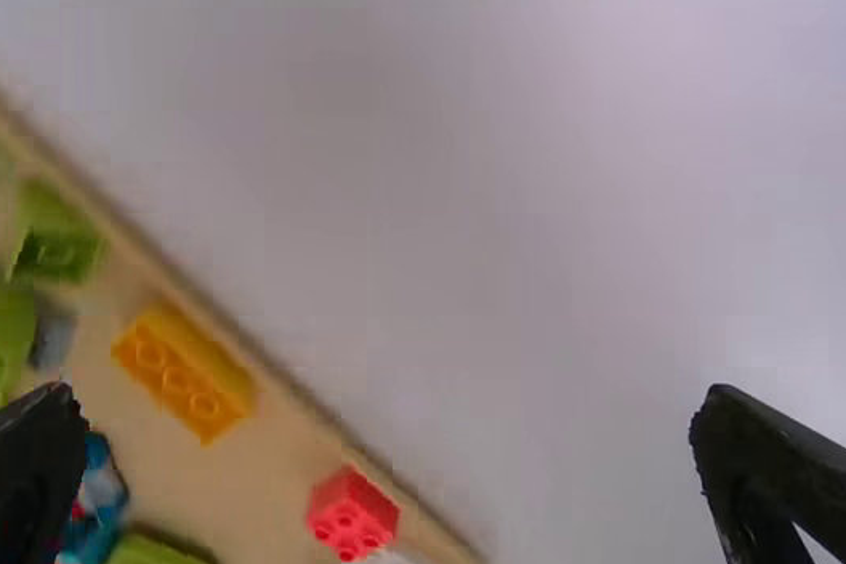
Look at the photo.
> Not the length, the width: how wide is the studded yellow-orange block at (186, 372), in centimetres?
Roughly 3.7 cm.
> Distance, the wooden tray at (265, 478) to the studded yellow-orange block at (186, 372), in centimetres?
Roughly 8.5 cm.
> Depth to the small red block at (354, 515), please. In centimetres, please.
Roughly 28.3 cm.
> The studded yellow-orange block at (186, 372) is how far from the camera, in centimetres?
Roughly 26.7 cm.
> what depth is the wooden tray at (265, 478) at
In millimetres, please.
Roughly 314 mm.
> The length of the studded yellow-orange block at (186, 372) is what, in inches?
Roughly 2.4 in.
